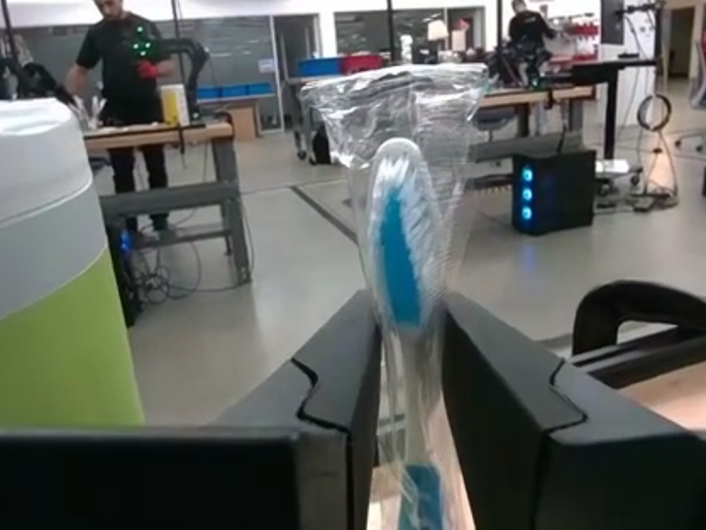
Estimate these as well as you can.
What is the two-direction offset between the gripper axis and the toothbrush near column 405, row 239 in millimeters?
Answer: 3 mm to the left / 21 mm up.
Depth estimate for the toothbrush near column 405, row 239, please. Measure in millimeters.
Answer: 96 mm.
